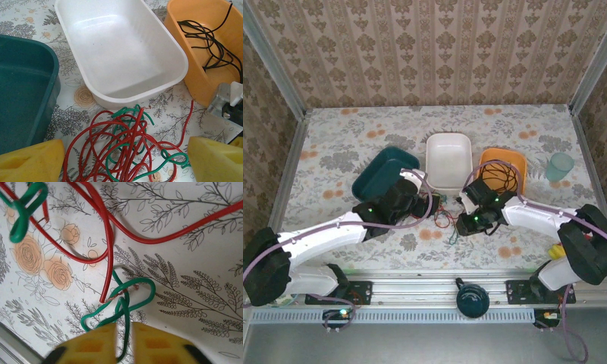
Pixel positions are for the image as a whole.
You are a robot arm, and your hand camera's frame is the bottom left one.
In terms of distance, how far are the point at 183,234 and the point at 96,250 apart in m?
0.061

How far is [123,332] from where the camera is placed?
0.119 metres

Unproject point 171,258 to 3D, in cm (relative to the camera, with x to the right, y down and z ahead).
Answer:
(3.1, -0.9, 9.2)

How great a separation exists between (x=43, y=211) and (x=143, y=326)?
11.8cm

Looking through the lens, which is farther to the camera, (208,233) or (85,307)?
(85,307)

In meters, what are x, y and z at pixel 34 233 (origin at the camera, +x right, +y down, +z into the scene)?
(-0.080, -0.036, 0.133)

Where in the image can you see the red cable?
[111, 239]

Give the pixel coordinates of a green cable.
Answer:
(122,312)

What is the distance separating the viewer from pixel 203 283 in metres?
0.088

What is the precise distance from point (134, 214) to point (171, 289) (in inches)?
2.14

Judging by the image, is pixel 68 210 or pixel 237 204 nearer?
pixel 237 204

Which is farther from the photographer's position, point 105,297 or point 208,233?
point 105,297

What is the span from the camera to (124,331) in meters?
0.119

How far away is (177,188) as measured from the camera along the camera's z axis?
0.082 meters

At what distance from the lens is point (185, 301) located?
9.5 cm

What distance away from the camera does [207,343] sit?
9.5 centimetres

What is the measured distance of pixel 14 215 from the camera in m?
0.138

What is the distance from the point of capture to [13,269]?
0.157 m

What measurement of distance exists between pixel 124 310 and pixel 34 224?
4.09 inches
